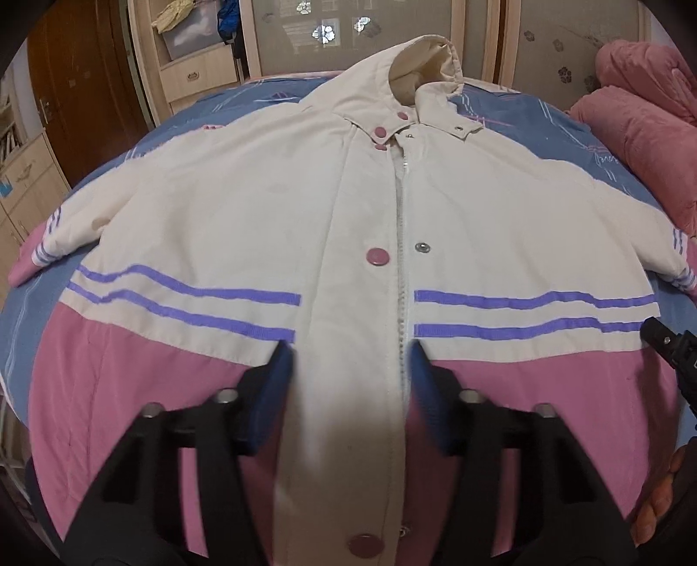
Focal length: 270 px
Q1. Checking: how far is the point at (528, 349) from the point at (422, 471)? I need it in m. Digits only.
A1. 0.08

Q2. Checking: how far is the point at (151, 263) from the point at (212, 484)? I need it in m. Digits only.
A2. 0.16

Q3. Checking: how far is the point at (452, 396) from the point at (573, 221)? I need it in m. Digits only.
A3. 0.21

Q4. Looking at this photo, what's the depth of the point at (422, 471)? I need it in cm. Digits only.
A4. 9

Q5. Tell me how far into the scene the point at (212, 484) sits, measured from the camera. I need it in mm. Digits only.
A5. 42

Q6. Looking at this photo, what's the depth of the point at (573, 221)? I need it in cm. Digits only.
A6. 17

